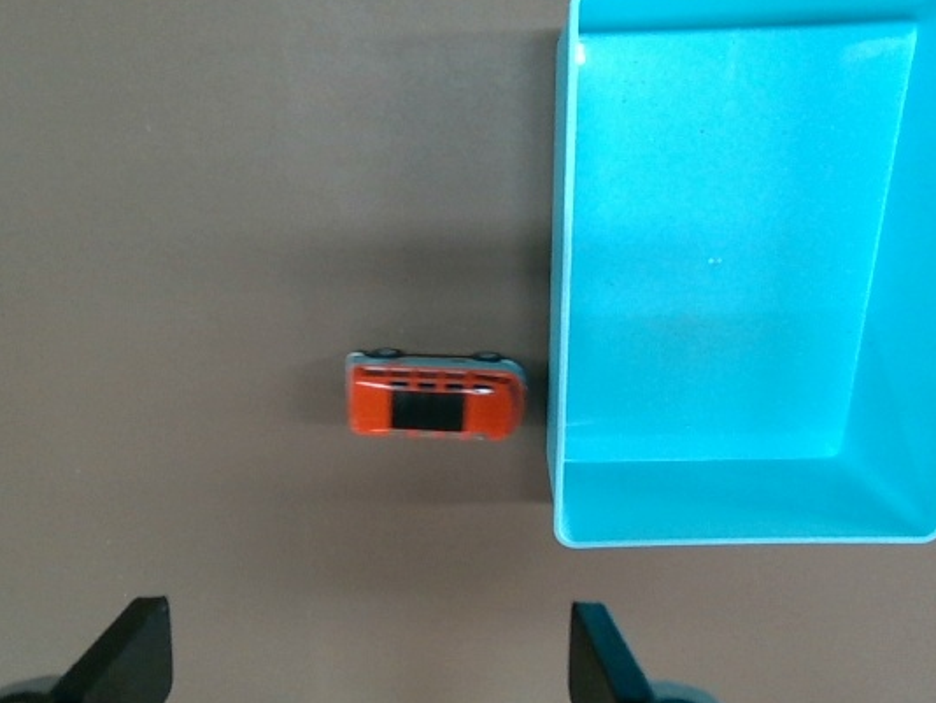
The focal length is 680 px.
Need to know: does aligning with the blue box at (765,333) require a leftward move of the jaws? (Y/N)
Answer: N
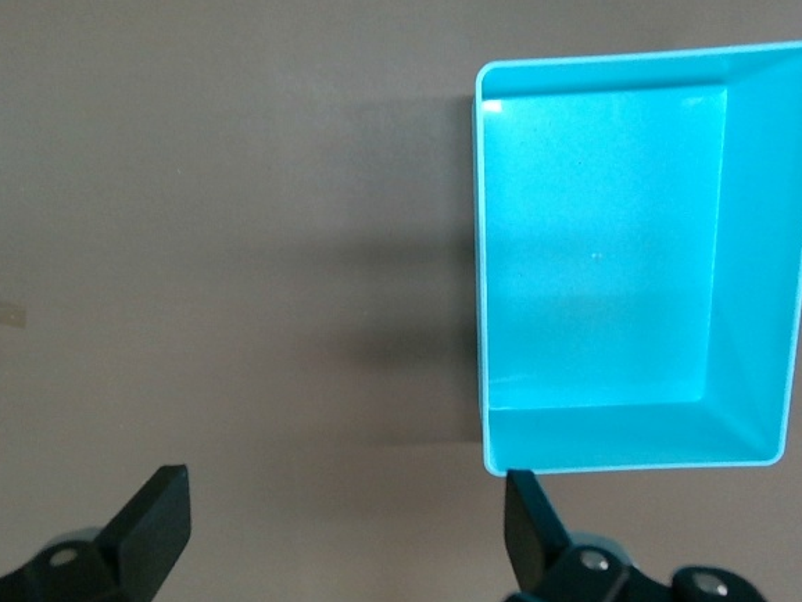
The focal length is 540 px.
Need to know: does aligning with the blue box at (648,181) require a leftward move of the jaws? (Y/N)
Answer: N
